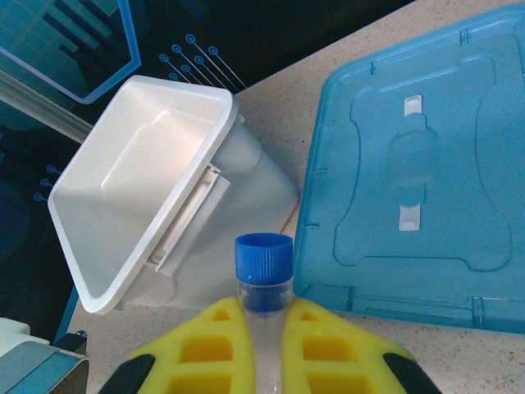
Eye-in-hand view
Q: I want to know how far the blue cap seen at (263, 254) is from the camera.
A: 8.3 centimeters.
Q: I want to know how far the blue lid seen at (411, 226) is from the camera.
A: 30.8 centimeters.
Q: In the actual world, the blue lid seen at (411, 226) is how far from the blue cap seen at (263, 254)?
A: 26.6 centimeters.
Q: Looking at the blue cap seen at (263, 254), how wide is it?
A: 1.5 centimeters.
